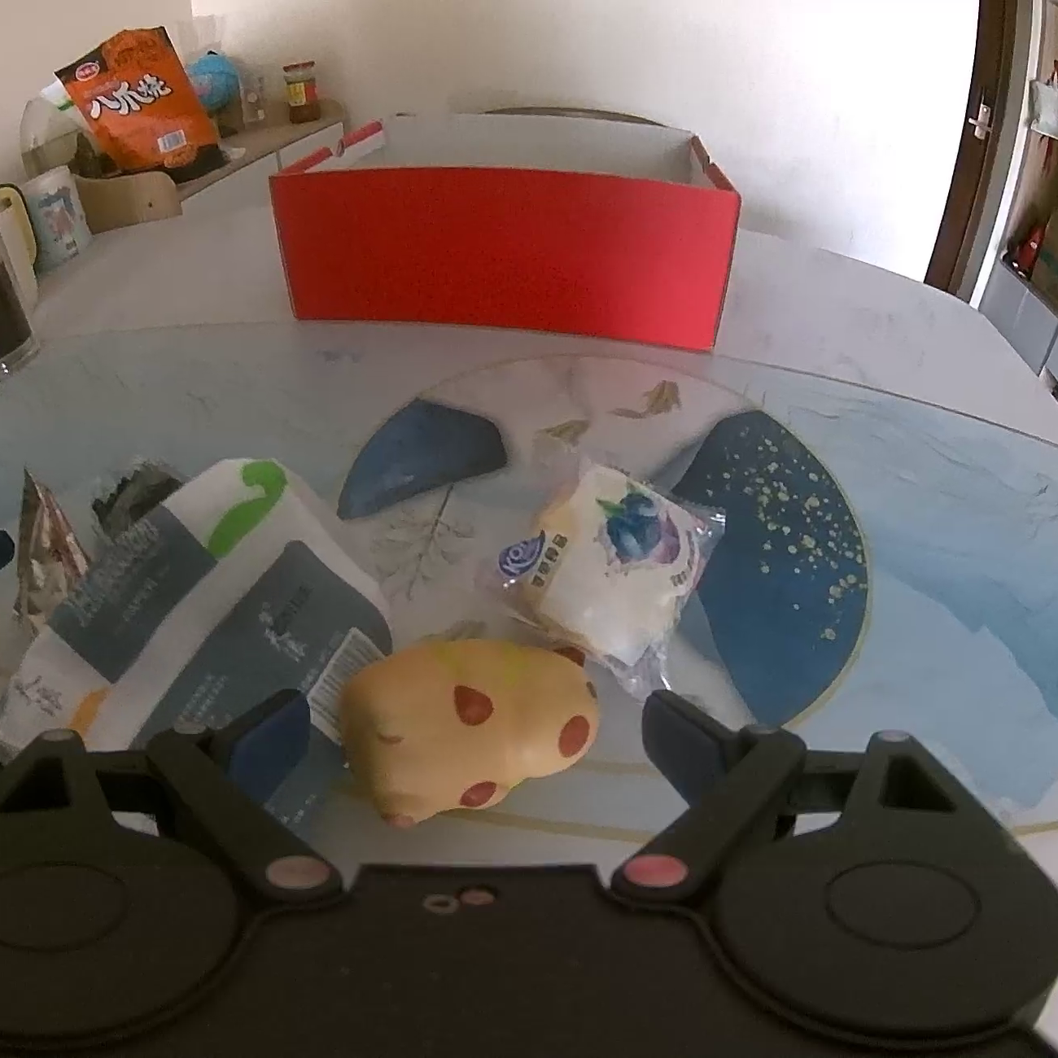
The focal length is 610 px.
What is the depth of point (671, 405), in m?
0.307
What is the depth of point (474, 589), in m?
0.232
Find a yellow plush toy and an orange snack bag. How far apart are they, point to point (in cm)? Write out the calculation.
Yellow plush toy: pixel (444, 725), depth ≈ 14.8 cm
Orange snack bag: pixel (133, 93), depth ≈ 50.8 cm
Offset across the image ≈ 77.4 cm
Depth offset = 50.8 - 14.8 = 36.0 cm
Straight-line distance = √(offset across the image² + depth offset²) = √(77.4² + 36.0²) = 85.4 cm
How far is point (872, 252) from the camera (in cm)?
97.3
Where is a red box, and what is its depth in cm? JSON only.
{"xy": [575, 225], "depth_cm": 29.6}
